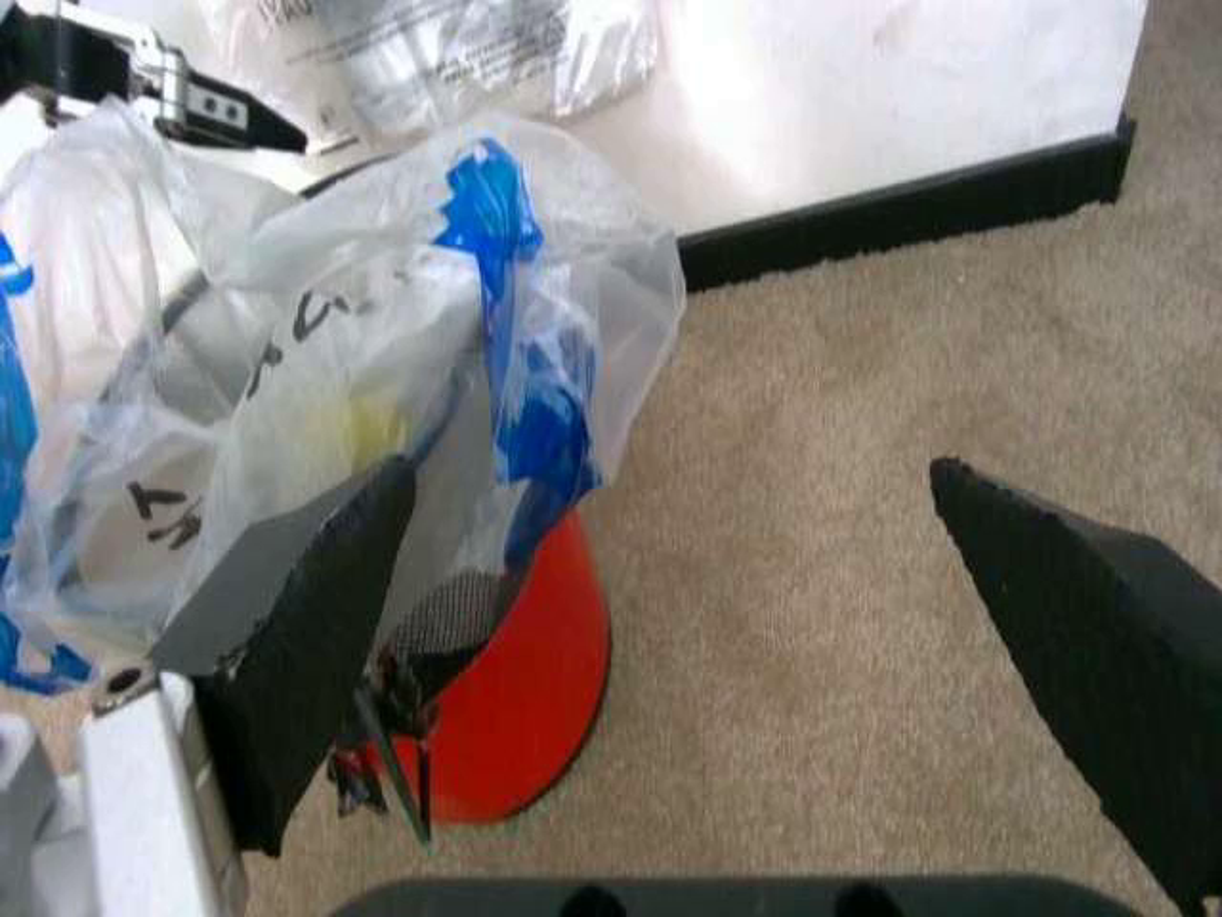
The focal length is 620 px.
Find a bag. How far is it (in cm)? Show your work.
Pixel: (354, 67)
Edge pixels: (231, 71), (650, 71)
Size in pixels = 650 − 231 = 419 px
Physical size ≈ 31.9 cm
Distance = focal length × physical size / size in pixels = 620 × 31.9 / 419 = 47.2 cm
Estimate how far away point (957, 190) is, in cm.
54.0
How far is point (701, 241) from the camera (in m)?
0.597
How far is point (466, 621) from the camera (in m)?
0.302
